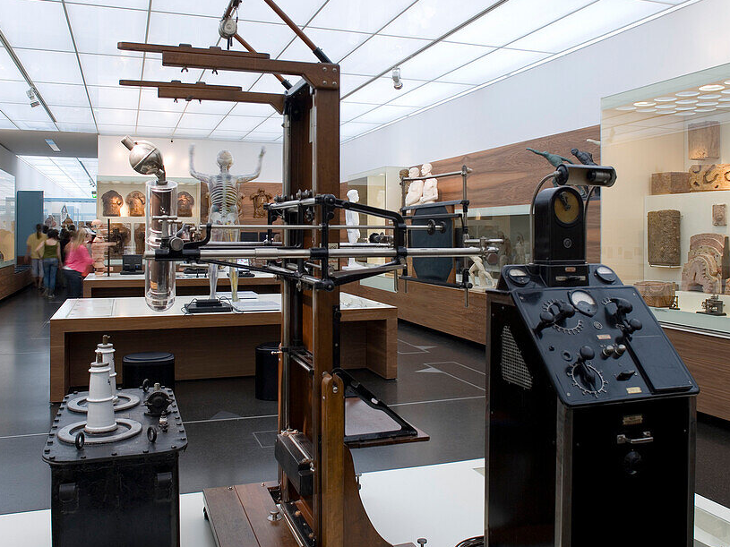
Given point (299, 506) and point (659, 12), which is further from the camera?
point (659, 12)

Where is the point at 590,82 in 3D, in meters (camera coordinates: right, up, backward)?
(2.20, 1.86, -6.87)

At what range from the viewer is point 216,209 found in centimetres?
781

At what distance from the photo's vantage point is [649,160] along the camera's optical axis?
5.31 metres

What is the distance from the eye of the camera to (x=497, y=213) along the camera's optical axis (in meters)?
7.71

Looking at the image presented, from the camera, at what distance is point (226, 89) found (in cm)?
261

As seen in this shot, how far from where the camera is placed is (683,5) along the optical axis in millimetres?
5792

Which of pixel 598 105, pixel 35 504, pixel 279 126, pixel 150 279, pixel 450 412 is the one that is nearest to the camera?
pixel 150 279

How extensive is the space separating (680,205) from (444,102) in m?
5.17

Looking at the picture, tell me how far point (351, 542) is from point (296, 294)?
91 centimetres

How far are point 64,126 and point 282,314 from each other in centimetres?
1199

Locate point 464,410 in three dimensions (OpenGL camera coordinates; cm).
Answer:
(74, -102, -520)

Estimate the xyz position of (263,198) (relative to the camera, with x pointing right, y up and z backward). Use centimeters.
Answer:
(-190, 141, -1320)

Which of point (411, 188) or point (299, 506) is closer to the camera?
point (299, 506)

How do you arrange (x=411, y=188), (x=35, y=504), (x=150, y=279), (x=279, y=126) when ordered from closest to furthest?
(x=150, y=279) → (x=35, y=504) → (x=411, y=188) → (x=279, y=126)

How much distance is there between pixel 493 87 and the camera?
8502 millimetres

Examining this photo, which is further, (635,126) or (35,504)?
(635,126)

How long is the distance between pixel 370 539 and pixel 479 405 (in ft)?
10.6

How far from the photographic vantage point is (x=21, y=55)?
7.97 meters

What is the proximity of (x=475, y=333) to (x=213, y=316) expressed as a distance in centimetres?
325

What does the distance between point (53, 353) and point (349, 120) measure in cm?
733

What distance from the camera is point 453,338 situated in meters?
8.61

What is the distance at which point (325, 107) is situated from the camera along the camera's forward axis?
2285 millimetres
